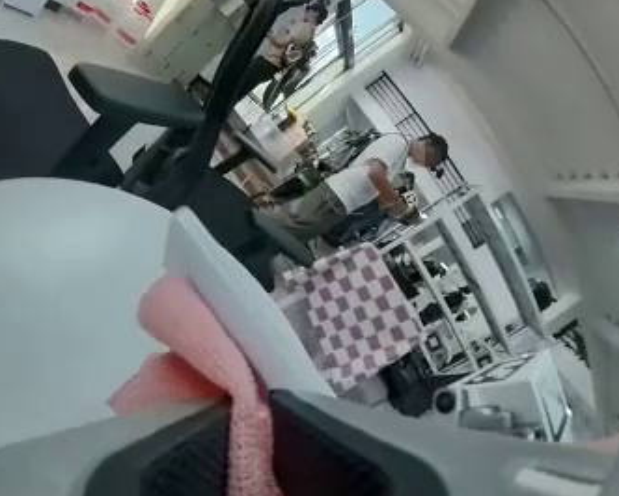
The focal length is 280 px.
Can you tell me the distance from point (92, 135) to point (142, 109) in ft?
0.309

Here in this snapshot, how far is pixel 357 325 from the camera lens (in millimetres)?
1546

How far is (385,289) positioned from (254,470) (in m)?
1.506

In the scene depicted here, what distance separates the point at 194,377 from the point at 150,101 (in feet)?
1.168

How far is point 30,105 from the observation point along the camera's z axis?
15.25 inches

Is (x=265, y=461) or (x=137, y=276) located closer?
(x=265, y=461)

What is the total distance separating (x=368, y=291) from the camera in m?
1.550

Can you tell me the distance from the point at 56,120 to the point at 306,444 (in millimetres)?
759

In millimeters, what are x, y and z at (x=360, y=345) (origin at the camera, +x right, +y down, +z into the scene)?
(293, 538, 1522)

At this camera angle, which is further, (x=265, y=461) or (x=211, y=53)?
(x=211, y=53)

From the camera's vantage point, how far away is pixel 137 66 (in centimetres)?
214.8

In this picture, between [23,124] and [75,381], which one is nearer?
[75,381]

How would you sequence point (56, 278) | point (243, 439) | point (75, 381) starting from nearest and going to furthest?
point (243, 439) → point (75, 381) → point (56, 278)

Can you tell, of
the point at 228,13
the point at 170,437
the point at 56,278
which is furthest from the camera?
the point at 228,13

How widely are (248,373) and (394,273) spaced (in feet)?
5.688

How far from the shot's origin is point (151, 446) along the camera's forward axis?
0.055m

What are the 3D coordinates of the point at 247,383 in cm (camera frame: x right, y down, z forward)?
(-2.1, 4.9, 9.4)

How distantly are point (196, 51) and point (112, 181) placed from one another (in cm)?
296.5

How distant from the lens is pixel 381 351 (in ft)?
4.857

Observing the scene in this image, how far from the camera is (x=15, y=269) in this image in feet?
0.389

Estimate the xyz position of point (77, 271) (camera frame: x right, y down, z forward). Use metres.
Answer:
(-0.167, 0.016, 0.161)

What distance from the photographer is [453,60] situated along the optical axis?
9.317 feet

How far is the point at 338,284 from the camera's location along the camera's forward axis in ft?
5.262
